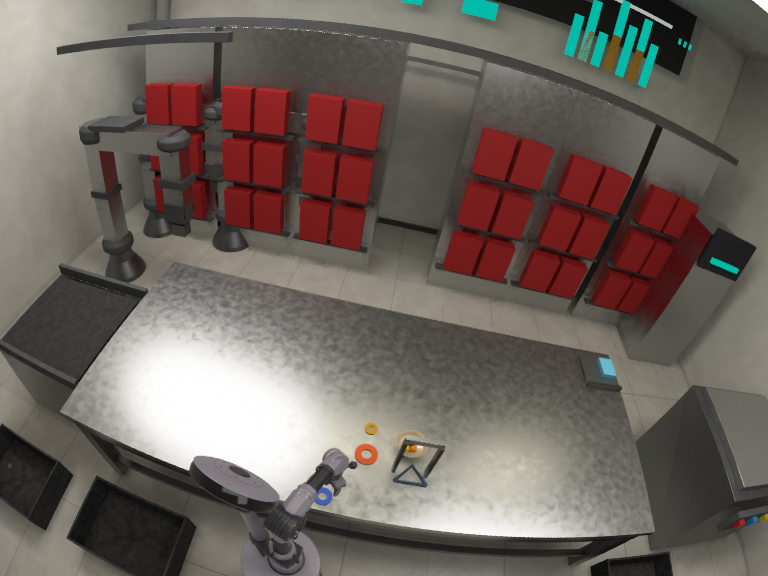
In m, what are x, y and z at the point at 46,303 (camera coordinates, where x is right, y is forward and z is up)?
(-2.827, 2.417, -0.130)

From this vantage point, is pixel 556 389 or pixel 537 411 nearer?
pixel 537 411

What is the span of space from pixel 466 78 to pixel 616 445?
4.308 meters

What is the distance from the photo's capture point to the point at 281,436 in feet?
6.611

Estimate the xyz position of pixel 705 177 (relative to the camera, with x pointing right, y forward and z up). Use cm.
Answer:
(369.2, 329.9, 126.9)

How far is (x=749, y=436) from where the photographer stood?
6.868ft

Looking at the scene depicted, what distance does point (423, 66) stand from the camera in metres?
4.320

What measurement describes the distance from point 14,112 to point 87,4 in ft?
5.182

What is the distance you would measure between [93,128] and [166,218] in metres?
1.201

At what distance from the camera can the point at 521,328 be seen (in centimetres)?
444.3

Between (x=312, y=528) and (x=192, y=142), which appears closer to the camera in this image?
(x=312, y=528)

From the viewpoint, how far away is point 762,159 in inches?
121.19

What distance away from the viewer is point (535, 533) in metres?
1.743

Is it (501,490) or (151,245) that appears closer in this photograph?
(501,490)

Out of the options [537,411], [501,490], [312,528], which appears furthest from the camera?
[537,411]

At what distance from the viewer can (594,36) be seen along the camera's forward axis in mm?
3666

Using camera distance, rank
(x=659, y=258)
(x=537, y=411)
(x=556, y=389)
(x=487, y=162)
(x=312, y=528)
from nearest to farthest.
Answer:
(x=312, y=528), (x=537, y=411), (x=556, y=389), (x=487, y=162), (x=659, y=258)

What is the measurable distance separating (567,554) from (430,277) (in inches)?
133.16

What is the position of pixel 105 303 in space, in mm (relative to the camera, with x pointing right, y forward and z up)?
(-2229, 2580, -124)

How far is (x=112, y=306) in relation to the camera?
2575 millimetres

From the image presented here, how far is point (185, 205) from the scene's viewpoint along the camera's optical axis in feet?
10.887

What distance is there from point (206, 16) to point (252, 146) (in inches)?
95.57

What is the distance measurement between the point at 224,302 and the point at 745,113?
6625 millimetres
